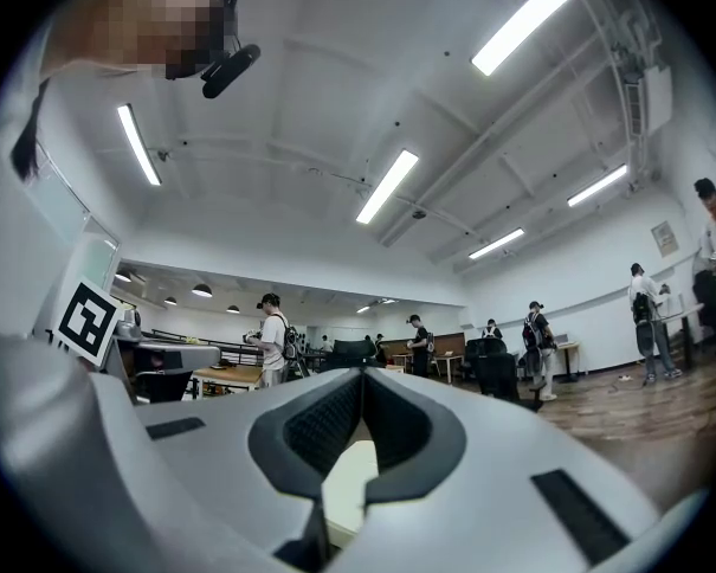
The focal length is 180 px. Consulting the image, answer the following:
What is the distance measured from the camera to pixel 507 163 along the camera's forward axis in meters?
1.855

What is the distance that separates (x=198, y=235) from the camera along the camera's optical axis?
256.9cm

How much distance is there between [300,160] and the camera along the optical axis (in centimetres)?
232.1

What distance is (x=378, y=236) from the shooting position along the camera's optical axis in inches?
157.09

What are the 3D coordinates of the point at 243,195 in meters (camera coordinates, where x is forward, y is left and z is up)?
(2.904, 2.247, 1.741)

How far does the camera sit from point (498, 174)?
6.756 ft

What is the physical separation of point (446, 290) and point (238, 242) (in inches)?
190.32

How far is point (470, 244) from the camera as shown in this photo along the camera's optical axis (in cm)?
350.7

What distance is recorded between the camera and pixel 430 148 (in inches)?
79.55

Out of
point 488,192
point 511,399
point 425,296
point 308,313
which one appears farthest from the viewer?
point 308,313

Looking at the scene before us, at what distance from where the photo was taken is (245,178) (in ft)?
8.265

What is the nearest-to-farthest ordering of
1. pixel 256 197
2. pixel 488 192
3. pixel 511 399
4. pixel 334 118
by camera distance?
pixel 511 399, pixel 334 118, pixel 488 192, pixel 256 197

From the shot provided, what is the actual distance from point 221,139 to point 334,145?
173.1 cm

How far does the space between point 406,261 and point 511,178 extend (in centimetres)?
273.6

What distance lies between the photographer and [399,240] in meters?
4.054

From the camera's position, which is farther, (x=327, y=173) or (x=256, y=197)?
(x=256, y=197)

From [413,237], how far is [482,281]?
2336 mm

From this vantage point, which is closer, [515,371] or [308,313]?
[515,371]

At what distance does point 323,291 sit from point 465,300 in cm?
390.0

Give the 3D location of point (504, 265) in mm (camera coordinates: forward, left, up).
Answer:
(3663, -3635, 483)

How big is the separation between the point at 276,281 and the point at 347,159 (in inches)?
89.75

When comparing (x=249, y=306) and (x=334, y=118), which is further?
(x=249, y=306)

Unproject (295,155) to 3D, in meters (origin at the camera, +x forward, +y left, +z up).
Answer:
(2.241, 0.958, 1.962)
